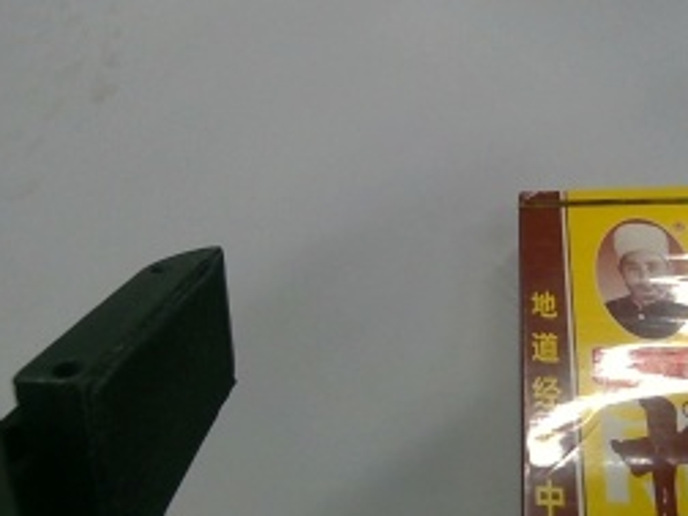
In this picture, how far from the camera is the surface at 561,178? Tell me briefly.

The surface at 561,178 appears at a camera distance of 18.4 centimeters.

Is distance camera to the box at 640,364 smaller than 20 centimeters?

yes

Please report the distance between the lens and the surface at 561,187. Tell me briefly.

Seen from the camera, the surface at 561,187 lies at a depth of 18.2 centimeters.

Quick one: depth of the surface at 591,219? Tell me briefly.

The depth of the surface at 591,219 is 14.6 centimeters.

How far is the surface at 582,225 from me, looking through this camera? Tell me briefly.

The camera is separated from the surface at 582,225 by 14.5 centimeters.

